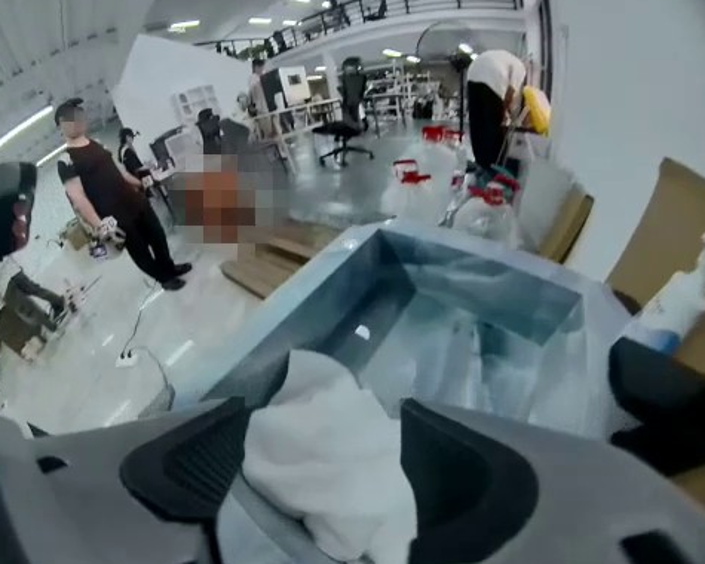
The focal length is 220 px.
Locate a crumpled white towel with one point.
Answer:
(328, 480)

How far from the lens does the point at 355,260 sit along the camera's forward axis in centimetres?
36.4

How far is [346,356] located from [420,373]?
12.0cm

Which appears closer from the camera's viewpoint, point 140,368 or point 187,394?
point 187,394

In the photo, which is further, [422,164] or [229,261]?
[229,261]

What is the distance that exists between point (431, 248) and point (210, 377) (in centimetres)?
37.9

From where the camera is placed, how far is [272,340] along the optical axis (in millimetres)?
263

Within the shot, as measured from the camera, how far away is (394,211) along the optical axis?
3.123ft

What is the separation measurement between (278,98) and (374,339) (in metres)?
2.92

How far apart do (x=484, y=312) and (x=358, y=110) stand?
267.8 cm

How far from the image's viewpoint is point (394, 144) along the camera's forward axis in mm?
3120

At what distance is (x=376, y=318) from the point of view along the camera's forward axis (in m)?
0.40

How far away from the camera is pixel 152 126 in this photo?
118.59 inches

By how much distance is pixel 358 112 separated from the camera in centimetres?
219.9

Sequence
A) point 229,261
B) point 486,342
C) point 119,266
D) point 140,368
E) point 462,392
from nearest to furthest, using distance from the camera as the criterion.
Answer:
point 462,392
point 486,342
point 140,368
point 229,261
point 119,266

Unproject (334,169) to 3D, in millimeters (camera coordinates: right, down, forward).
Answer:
(-181, -1313, 2467)

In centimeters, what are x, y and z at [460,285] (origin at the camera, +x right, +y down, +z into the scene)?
(19.0, 0.5, 38.0)

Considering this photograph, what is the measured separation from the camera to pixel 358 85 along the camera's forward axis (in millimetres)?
2017
